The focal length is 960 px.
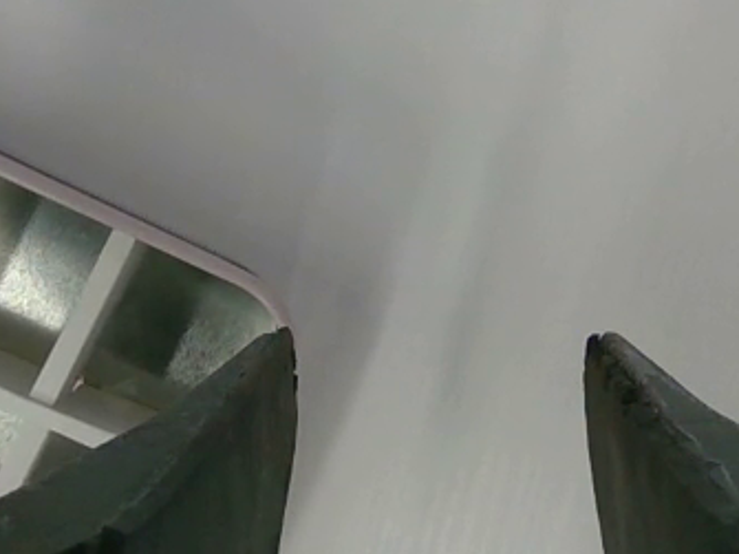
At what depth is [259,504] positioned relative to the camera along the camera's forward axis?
0.121 meters

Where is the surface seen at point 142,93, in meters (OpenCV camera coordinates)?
(-0.060, -0.049, 0.257)

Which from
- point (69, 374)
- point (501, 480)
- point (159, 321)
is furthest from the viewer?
point (501, 480)

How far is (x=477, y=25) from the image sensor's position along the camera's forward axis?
271mm

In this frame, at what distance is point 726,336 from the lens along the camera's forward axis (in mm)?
291

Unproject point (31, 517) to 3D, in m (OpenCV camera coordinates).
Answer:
(-0.027, 0.020, 0.081)

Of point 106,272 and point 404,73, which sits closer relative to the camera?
point 106,272

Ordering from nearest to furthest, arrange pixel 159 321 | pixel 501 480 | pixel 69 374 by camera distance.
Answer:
pixel 69 374 → pixel 159 321 → pixel 501 480

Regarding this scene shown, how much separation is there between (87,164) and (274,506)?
15.2 centimetres

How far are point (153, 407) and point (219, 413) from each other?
0.523 feet

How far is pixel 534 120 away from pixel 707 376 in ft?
0.317

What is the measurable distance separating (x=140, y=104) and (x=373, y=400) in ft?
0.338

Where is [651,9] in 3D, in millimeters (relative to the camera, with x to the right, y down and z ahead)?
(86, -81, 281)

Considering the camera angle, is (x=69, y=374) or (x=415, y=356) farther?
(x=415, y=356)

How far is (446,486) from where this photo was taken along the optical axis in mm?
278

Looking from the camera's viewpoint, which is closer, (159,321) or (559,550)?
(159,321)

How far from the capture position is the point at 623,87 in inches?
11.04

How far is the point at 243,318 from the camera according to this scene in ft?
0.867

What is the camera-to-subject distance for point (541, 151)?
277 millimetres

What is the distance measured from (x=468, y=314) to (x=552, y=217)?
0.125 feet

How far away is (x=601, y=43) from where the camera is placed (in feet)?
0.914

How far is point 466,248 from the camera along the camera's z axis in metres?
0.275

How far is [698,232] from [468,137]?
0.259ft
